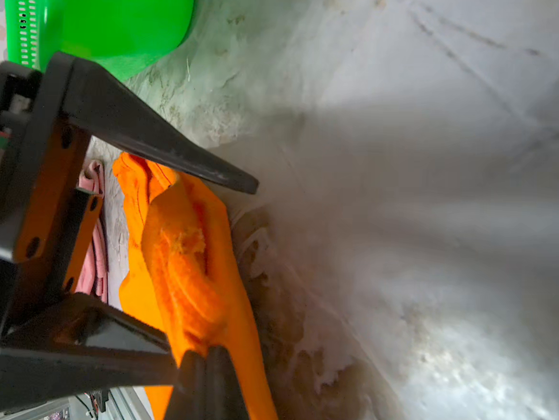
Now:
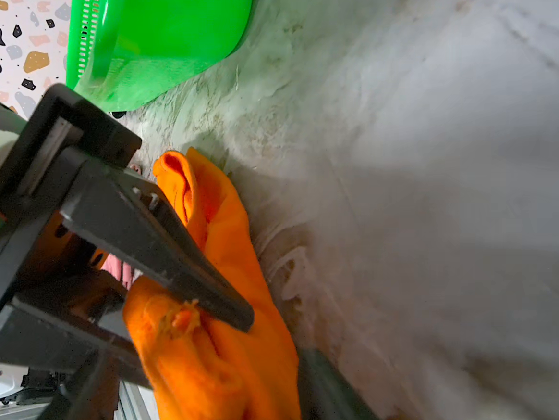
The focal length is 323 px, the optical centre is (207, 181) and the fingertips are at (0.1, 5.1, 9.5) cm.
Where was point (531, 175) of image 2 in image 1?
[441, 151]
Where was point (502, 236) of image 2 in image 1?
[423, 204]
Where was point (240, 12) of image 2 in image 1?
[184, 3]
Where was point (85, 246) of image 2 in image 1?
[56, 267]
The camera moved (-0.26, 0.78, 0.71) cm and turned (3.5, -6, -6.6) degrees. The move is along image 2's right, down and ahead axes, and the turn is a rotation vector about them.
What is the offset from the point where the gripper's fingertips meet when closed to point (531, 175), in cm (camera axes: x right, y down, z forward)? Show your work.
In image 1: (441, 151)
Lens distortion: small
Without the rotation = (441, 151) rotated by (-3.5, 6, 6.6) degrees = (498, 200)
Shift in x = 498 - 531 = -33 px
Pixels from centre = 498 - 207 = 291 px
Depth = (focal length * move right - pixels from centre * move ahead) / shift = (323 * (-0.26) - 291 * 0.71) / (-33) = (-83.98 - 206.61) / (-33) = -290.59 / (-33) = 8.8 cm
Right of the camera = (x - centre x) * depth / focal length = (531 - 207) * 8.8 / 323 = 8.8 cm
Down from the camera = (y - centre y) * depth / focal length = (175 - 181) * 8.8 / 323 = -0.2 cm
From the fingertips = (right, down, depth) - fingertips = (8.8, -0.2, 8.8) - (0.1, 5.1, 9.5) = (8.7, -5.3, -0.7) cm
Would closing now pinch that exact spot? no
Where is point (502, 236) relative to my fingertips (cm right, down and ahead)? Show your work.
In image 1: (423, 204)
Lens distortion: small
Without the rotation = (423, 204) rotated by (-3.5, 6, 6.6) degrees = (472, 256)
Shift in x = 472 - 502 = -30 px
Pixels from centre = 472 - 207 = 265 px
Depth = (focal length * move right - pixels from centre * move ahead) / shift = (323 * (-0.26) - 265 * 0.71) / (-30) = (-83.98 - 188.15) / (-30) = -272.13 / (-30) = 9.1 cm
Right of the camera = (x - centre x) * depth / focal length = (502 - 207) * 9.1 / 323 = 8.3 cm
Down from the camera = (y - centre y) * depth / focal length = (236 - 181) * 9.1 / 323 = 1.5 cm
From the fingertips = (right, down, depth) - fingertips = (8.3, 1.5, 9.1) - (0.1, 5.1, 9.5) = (8.2, -3.6, -0.4) cm
Would closing now pinch that exact spot? no
